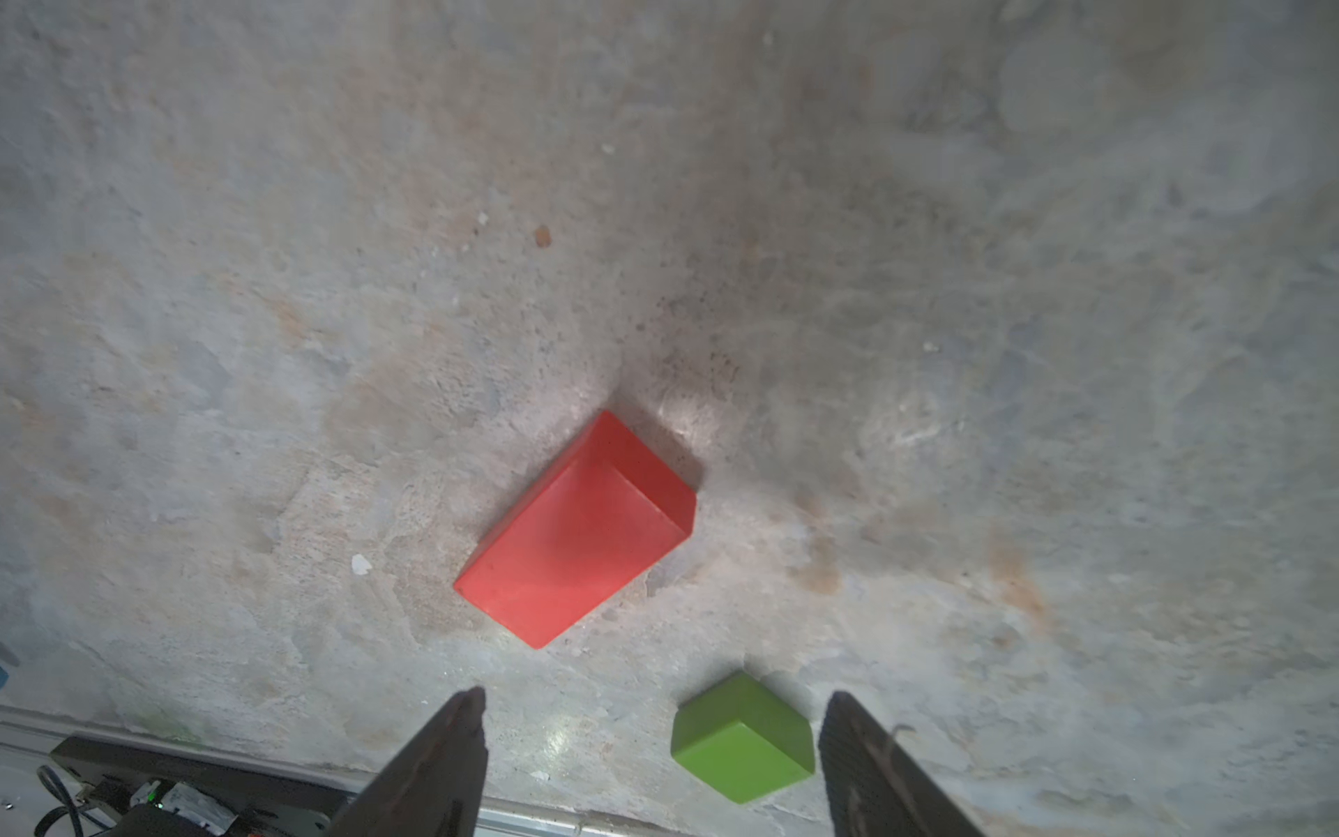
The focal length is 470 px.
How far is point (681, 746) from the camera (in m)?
0.140
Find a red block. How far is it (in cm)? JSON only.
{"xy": [602, 515], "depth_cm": 10.2}
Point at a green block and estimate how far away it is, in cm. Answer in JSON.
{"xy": [741, 742], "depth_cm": 13.0}
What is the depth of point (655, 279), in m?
0.091
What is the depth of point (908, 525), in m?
0.104
